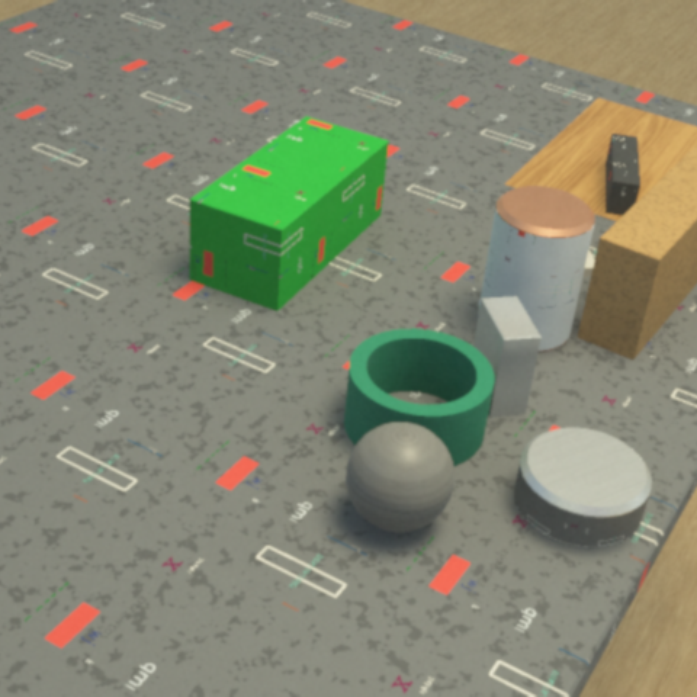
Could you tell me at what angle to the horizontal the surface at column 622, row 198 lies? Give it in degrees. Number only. 90
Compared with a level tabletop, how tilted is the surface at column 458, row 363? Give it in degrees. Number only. 90
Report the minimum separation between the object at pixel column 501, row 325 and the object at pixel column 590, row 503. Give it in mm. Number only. 54
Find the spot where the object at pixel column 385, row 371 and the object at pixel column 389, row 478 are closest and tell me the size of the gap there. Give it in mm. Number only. 13
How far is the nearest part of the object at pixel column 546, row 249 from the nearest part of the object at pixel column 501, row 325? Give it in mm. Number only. 28
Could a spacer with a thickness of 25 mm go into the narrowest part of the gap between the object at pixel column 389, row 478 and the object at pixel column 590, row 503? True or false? true
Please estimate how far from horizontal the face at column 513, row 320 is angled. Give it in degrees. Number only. 0
